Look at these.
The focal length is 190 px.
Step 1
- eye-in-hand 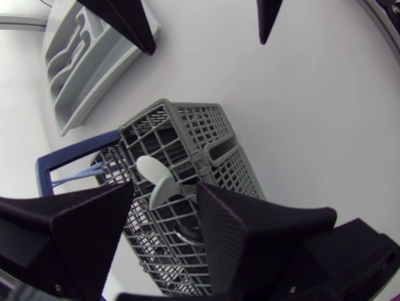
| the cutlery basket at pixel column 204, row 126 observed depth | 185 mm |
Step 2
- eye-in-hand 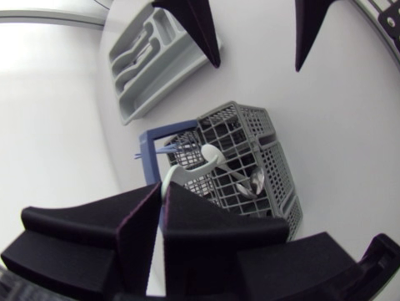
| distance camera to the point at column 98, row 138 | 729 mm |
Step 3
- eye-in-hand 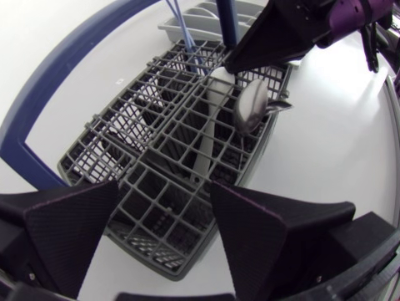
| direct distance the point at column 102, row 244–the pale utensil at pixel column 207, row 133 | 210 mm |
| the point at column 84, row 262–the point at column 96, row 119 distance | 136 mm |
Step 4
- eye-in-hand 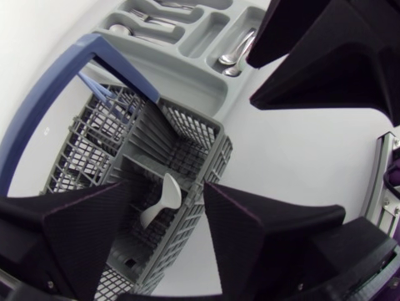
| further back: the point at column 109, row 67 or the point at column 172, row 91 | the point at column 172, row 91 |
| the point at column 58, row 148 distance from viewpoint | 311 mm |
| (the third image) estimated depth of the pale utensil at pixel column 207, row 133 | 145 mm |
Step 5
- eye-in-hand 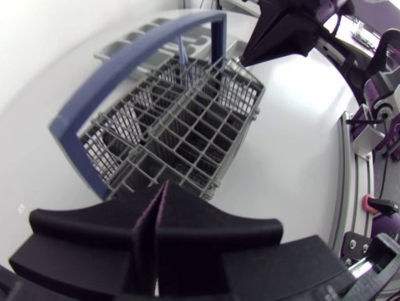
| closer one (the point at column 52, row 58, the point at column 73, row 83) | the point at column 73, row 83 |
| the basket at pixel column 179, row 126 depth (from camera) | 193 mm |
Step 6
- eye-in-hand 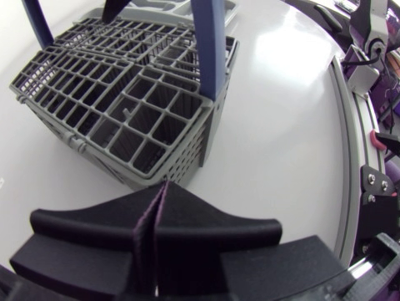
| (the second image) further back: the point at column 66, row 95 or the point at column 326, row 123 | the point at column 66, row 95 |
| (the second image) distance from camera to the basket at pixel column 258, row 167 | 206 mm |
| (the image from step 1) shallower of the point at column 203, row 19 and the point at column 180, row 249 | the point at column 180, row 249 |
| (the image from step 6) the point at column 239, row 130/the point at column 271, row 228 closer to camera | the point at column 271, row 228 |
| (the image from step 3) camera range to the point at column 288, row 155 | 251 mm |
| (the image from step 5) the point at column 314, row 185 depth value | 290 mm |
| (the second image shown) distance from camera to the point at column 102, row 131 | 754 mm |
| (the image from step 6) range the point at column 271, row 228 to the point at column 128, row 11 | 485 mm |
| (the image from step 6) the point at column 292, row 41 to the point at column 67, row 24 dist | 700 mm |
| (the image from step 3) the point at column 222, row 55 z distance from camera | 192 mm |
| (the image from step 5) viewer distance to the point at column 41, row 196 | 246 mm |
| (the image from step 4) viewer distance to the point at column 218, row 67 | 279 mm |
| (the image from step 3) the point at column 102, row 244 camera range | 212 mm |
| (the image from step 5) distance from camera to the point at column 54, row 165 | 280 mm |
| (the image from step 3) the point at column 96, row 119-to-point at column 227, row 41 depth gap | 34 mm |
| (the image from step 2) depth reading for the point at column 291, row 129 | 291 mm |
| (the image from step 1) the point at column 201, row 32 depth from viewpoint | 231 mm |
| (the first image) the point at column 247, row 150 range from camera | 243 mm |
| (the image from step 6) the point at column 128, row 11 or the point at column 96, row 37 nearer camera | the point at column 96, row 37 |
